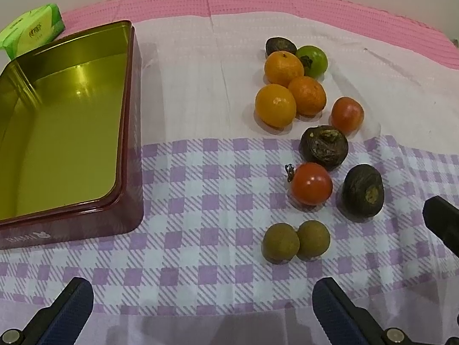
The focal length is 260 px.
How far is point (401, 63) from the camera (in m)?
0.281
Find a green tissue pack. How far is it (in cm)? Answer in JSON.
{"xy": [27, 33], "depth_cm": 27.5}
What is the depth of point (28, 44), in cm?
28.6
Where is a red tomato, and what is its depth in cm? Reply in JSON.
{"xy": [310, 184], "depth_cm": 17.0}
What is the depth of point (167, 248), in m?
0.179
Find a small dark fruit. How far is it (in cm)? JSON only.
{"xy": [279, 45], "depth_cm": 24.8}
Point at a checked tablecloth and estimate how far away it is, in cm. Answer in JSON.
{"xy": [204, 187], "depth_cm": 19.8}
